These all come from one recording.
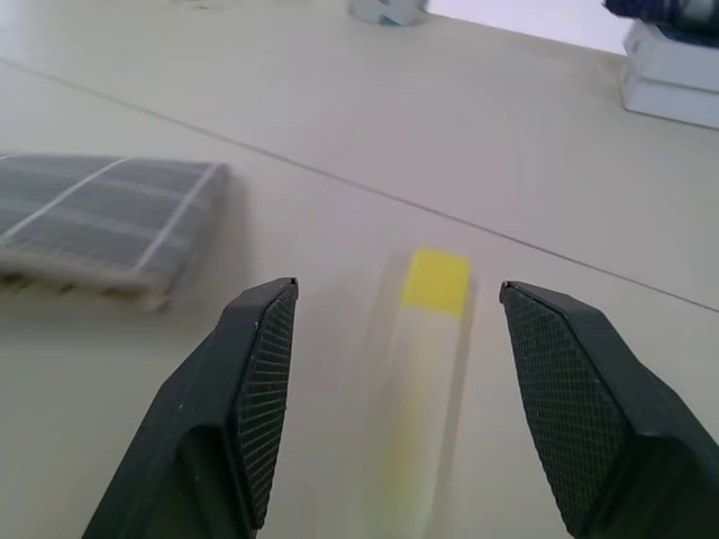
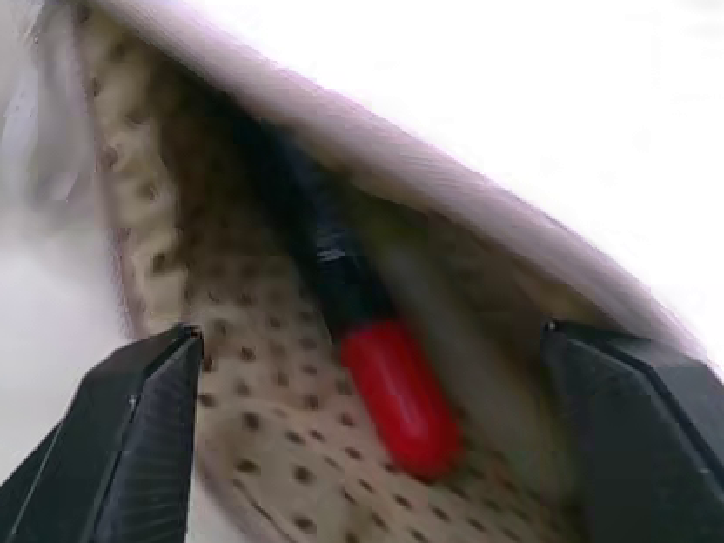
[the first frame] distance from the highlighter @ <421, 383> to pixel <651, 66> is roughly 0.364 m
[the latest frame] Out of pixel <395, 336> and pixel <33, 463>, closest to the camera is pixel <33, 463>.
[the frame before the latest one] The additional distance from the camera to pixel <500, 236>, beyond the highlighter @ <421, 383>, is 0.089 m.
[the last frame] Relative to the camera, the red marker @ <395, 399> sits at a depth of 0.143 m.
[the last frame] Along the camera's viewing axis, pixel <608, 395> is 0.079 m out.
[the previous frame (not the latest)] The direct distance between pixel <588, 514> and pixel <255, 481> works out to 0.049 m.
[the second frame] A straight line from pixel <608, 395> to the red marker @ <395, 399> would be 0.068 m long.
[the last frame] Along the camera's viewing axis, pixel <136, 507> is 0.065 m out.
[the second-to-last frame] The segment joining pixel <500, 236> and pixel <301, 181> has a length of 0.126 m.
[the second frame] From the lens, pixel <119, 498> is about 0.062 m away.
